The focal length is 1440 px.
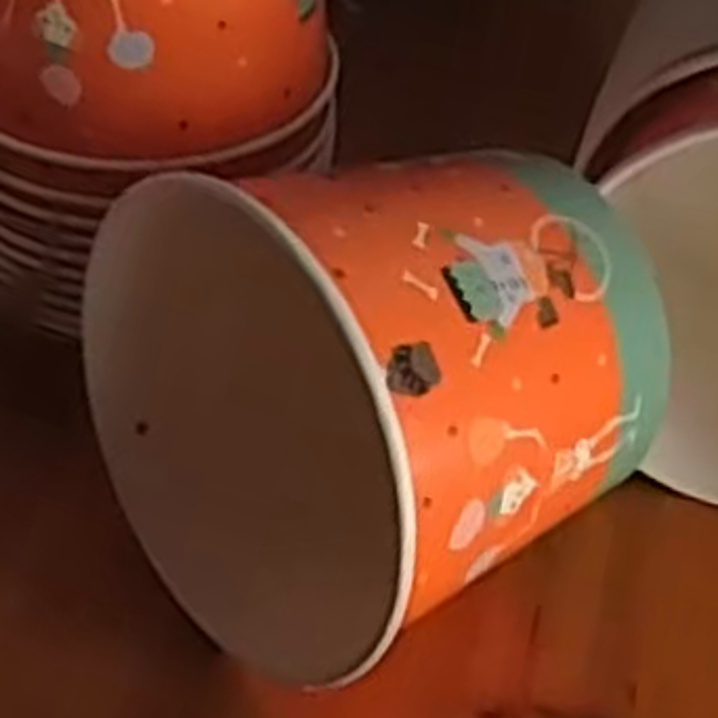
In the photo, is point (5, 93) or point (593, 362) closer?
point (593, 362)

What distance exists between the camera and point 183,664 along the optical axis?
487 millimetres

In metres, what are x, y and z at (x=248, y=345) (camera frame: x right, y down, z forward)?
(-0.032, -0.004, 0.421)

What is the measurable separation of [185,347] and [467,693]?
0.484 feet

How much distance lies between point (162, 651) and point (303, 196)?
0.169 m

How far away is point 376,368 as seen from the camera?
380mm

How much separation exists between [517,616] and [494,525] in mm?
90

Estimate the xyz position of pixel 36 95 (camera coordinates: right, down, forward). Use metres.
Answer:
(-0.120, -0.098, 0.538)

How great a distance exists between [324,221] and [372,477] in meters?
0.076

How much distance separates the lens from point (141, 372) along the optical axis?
49.0 centimetres

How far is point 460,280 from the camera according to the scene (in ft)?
1.367

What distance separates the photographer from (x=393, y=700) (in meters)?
0.474

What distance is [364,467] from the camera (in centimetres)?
38.7

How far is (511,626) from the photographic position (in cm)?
50.1

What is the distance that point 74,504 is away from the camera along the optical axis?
1.745ft

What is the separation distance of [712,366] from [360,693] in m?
0.218

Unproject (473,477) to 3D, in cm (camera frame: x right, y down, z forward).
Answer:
(3.3, 3.4, 41.0)

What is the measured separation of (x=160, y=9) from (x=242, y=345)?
155mm

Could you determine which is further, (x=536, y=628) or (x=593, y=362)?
(x=536, y=628)

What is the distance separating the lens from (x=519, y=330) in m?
0.425

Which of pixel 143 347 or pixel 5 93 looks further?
pixel 5 93
